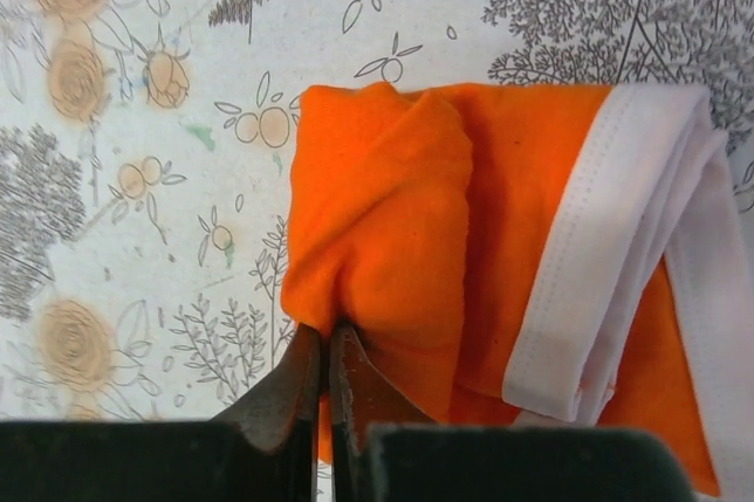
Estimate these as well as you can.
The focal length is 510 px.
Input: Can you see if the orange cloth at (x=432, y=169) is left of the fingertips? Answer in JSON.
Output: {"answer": false}
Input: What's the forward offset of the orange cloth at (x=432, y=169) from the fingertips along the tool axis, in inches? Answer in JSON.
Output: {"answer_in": 0.6}
